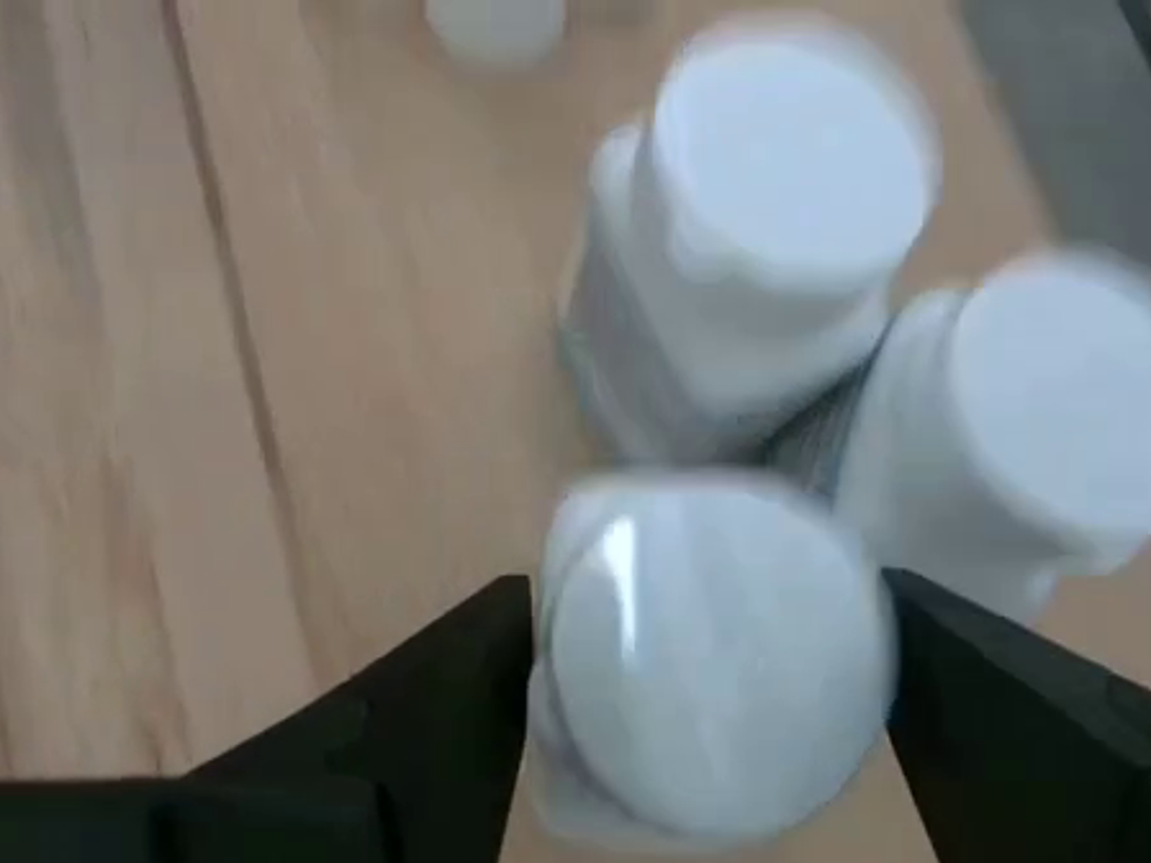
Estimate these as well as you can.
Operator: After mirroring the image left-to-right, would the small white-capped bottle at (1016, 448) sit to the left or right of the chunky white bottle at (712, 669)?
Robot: left
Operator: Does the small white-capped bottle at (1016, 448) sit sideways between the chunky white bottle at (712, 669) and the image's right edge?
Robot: yes
